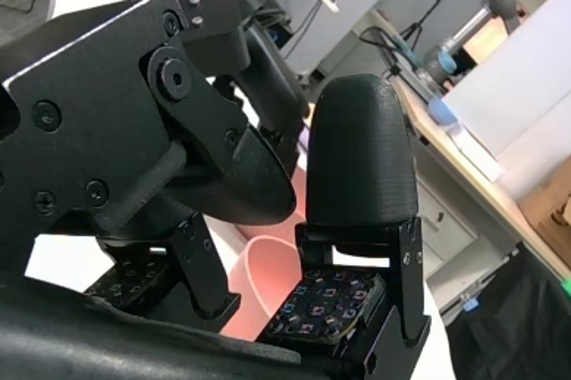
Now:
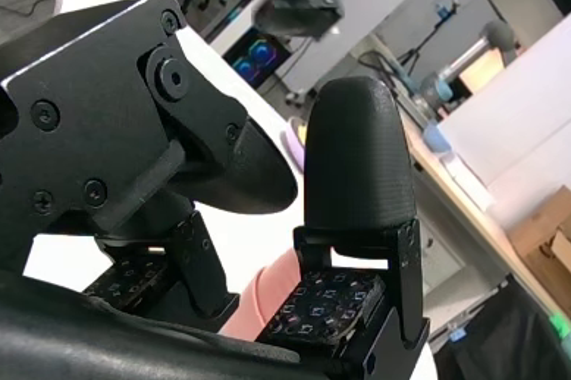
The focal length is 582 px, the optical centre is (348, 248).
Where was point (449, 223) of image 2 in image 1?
[459, 196]
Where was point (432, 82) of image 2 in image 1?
[435, 55]
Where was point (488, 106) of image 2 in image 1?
[493, 76]
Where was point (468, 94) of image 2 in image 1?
[473, 65]
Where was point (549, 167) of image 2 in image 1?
[558, 135]
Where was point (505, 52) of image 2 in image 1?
[508, 19]
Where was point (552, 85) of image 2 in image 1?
[557, 51]
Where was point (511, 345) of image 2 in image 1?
[524, 312]
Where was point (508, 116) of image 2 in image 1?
[514, 85]
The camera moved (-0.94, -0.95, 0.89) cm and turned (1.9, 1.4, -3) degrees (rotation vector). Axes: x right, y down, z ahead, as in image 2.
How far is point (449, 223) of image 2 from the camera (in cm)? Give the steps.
Same point in image 1: (459, 196)
Lens distortion: small
With the camera's turn undone = (459, 196) rotated by (-1.9, -1.4, 3) degrees = (446, 221)
Disparity in x = 446 - 449 = -3 px, too small to triangulate
Depth by eye ≈ 205.1 cm
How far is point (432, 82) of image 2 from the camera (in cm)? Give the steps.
Same point in image 1: (435, 55)
Lens distortion: small
With the camera's turn undone = (435, 55) rotated by (-1.9, -1.4, 3) degrees = (429, 81)
Disparity in x = 429 - 432 = -3 px, too small to triangulate
Depth by eye ≈ 242.4 cm
